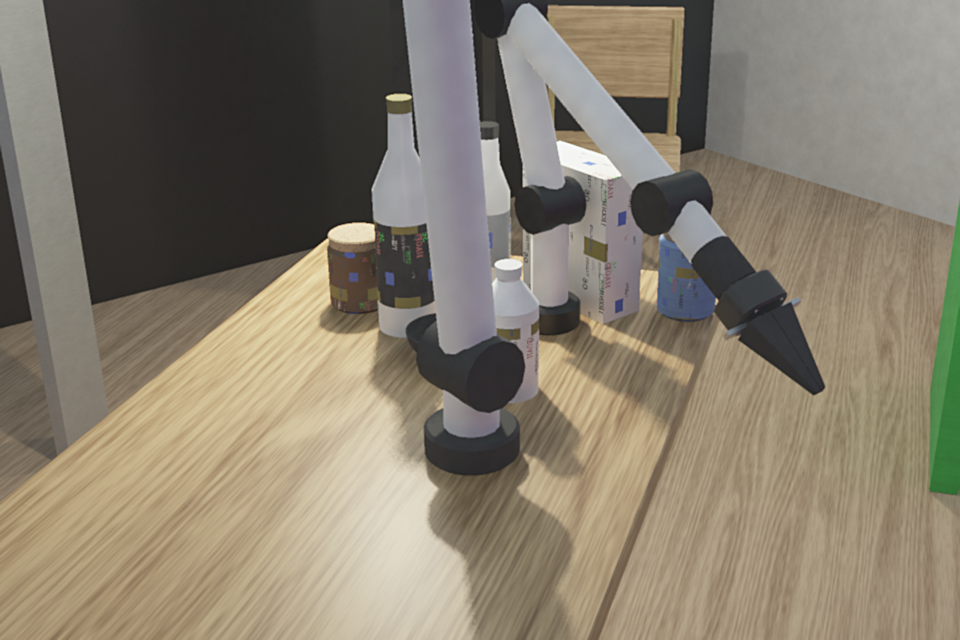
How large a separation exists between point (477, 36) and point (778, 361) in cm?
243.2

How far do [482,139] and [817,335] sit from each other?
2.207 meters

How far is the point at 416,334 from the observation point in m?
1.527

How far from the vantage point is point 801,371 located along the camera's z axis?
49.00 inches

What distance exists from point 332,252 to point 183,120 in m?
2.393

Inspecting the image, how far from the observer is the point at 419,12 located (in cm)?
107.1

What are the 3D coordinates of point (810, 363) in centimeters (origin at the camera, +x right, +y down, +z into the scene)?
(33.6, 4.4, 125.1)

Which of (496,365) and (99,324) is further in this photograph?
(99,324)

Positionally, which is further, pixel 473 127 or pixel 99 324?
pixel 99 324

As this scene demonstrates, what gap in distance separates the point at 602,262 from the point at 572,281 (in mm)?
71

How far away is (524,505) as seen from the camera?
121.2cm

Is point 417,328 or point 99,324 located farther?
point 99,324

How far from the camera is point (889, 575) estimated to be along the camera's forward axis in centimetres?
252.9

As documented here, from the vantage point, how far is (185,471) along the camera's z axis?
128.0 centimetres

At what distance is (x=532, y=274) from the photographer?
61.55 inches

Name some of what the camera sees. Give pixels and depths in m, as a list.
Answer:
- jar (352,268): 1.602 m

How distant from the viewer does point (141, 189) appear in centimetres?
381.9

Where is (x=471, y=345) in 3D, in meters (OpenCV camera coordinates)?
(-0.008, 0.025, 1.220)
